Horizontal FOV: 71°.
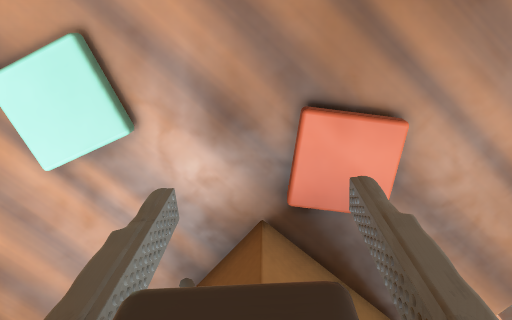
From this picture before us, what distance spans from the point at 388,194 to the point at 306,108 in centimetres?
7.3

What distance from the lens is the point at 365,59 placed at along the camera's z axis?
202 millimetres

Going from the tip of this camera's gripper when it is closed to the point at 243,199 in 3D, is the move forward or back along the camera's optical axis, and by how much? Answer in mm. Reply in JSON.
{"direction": "forward", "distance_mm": 65}

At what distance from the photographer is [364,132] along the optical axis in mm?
203

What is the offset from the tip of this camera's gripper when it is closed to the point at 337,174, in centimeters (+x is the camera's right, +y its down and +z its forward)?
(4.6, -0.9, 4.5)

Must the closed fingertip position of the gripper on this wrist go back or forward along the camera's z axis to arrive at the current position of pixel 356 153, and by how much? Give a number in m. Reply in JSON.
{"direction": "forward", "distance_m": 0.040}

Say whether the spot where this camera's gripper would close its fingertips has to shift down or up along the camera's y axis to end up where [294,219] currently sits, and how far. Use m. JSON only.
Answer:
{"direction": "down", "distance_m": 0.021}

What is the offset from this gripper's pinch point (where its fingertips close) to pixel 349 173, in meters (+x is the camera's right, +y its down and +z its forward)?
(0.053, -0.010, 0.044)

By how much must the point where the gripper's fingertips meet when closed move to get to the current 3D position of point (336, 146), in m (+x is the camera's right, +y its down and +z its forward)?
(0.044, -0.026, 0.039)

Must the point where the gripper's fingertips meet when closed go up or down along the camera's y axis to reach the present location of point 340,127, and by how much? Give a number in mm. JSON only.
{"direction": "up", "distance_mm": 37}

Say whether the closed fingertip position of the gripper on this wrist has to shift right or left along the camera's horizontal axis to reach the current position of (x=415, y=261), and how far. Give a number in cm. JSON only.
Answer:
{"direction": "right", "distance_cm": 4.2}

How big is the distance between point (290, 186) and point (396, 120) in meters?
0.072

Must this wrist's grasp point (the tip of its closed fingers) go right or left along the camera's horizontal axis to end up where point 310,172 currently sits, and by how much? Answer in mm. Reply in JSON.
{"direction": "right", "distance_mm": 30}

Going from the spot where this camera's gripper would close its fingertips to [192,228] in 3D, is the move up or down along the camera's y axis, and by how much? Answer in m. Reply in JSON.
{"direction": "down", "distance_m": 0.028}

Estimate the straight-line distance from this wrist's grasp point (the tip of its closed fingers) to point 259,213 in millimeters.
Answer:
70

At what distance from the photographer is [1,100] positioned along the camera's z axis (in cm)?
20.3

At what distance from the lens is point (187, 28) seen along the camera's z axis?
198 mm

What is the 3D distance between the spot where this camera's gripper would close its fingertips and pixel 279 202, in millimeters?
67

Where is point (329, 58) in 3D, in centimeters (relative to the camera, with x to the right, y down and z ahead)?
(4.2, -5.8, 20.2)

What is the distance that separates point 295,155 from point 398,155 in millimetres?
60
